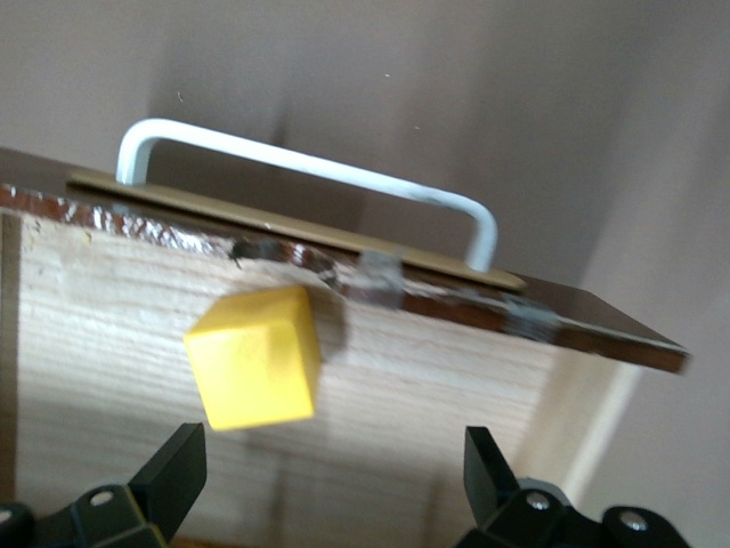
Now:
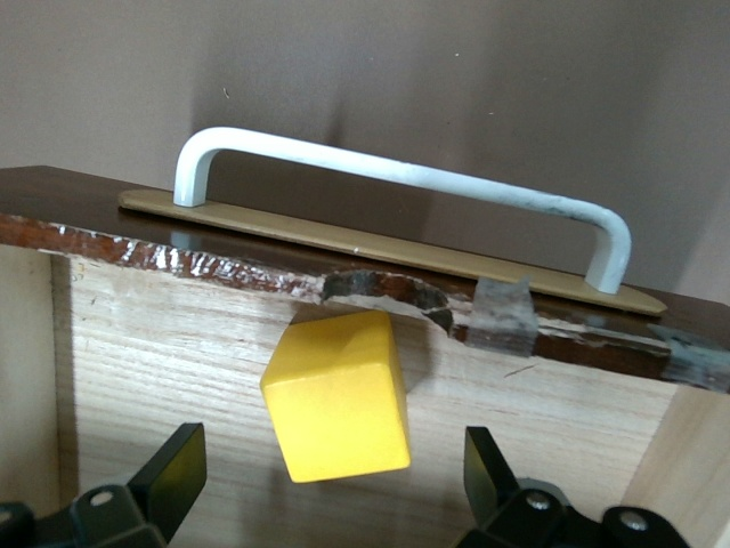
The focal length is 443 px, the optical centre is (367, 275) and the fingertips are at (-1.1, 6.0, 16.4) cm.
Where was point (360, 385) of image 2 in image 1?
[269, 342]
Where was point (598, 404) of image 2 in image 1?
[488, 376]
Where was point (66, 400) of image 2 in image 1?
[9, 364]
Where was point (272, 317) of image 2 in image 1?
[204, 291]
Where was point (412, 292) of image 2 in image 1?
[310, 260]
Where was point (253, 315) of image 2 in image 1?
[188, 288]
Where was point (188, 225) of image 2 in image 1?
[128, 199]
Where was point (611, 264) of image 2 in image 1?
[481, 247]
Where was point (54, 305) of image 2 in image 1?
[3, 274]
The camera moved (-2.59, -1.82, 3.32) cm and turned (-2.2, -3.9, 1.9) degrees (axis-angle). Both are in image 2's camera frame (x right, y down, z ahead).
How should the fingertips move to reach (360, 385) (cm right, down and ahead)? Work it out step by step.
In image 1: (269, 342)
Lens distortion: small
Corrected for the turn = (269, 342) rotated by (2.2, 3.9, -1.9) degrees = (303, 327)
Disparity in y = 327 − 385 = -58 px
Pixels from centre = 327 − 275 = 52 px
Depth = (focal length × move down − pixels from centre × move ahead) ÷ disparity = (443 × (-1.82) − 52 × 3.32) ÷ (-58) = (-806.26 − 172.64) ÷ (-58) = -978.9 ÷ (-58) = 16.9 cm
Right of the camera = (x − centre x) × depth ÷ focal length = (360 − 367) × 16.9 ÷ 443 = -0.3 cm
Down from the camera = (y − centre y) × depth ÷ focal length = (385 − 275) × 16.9 ÷ 443 = 4.2 cm
From the fingertips = (right, down, depth) − fingertips = (-0.3, 4.2, 16.9) − (-1.1, 6.0, 16.4) = (0.8, -1.8, 0.5) cm
Between the fingers? maybe
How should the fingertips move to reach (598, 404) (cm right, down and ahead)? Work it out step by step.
In image 1: (488, 376)
Lens distortion: small
Corrected for the turn = (488, 376) rotated by (2.2, 3.9, -1.9) degrees = (523, 356)
Disparity in x = 523 − 598 = -75 px
Pixels from centre = 523 − 367 = 156 px
Depth = (focal length × move right − pixels from centre × move ahead) ÷ disparity = (443 × (-2.59) − 156 × 3.32) ÷ (-75) = (-1147.37 − 517.92) ÷ (-75) = -1665.29 ÷ (-75) = 22.2 cm
Right of the camera = (x − centre x) × depth ÷ focal length = (598 − 367) × 22.2 ÷ 443 = 11.6 cm
Down from the camera = (y − centre y) × depth ÷ focal length = (404 − 275) × 22.2 ÷ 443 = 6.5 cm
From the fingertips = (right, down, depth) − fingertips = (11.6, 6.5, 22.2) − (-1.1, 6.0, 16.4) = (12.7, 0.5, 5.8) cm
Between the fingers? no
